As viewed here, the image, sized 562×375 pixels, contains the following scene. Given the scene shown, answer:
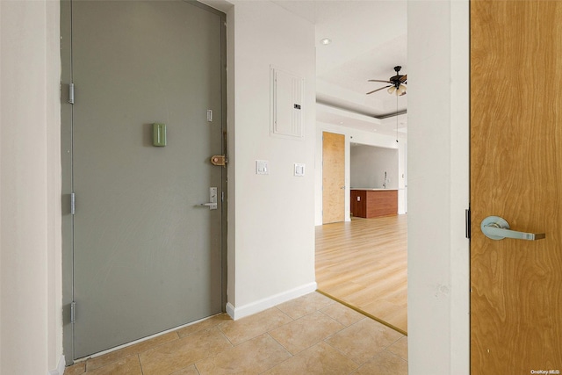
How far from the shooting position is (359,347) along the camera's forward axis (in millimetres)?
1706

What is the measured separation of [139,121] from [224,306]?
5.36 feet

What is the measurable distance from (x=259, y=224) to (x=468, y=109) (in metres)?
1.74

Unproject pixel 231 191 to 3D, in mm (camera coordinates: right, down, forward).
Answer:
(-421, 30, 2107)

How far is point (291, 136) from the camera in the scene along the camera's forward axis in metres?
2.39

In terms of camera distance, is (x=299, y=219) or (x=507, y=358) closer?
(x=507, y=358)

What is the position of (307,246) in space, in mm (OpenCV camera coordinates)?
(275, 604, 2553)

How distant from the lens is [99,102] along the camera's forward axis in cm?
164

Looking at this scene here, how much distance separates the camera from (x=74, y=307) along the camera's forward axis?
157cm

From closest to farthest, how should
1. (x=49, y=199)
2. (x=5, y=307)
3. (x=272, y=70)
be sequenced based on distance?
(x=5, y=307), (x=49, y=199), (x=272, y=70)

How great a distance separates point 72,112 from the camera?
156 cm

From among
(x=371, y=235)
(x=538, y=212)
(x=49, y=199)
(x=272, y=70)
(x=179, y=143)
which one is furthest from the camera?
(x=371, y=235)

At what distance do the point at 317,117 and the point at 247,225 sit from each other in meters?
4.63

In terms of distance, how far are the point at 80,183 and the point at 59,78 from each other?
0.64 meters

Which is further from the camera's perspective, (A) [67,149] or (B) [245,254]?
(B) [245,254]

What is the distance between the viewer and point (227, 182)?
2.15 meters

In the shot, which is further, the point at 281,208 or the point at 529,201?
the point at 281,208

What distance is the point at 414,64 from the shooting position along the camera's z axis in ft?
2.77

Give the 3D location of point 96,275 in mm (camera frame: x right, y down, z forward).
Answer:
(-1219, 579, 1640)

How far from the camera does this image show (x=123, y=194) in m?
1.73

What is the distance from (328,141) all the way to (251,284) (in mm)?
5321

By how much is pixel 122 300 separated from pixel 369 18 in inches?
130

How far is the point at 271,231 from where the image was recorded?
228 centimetres
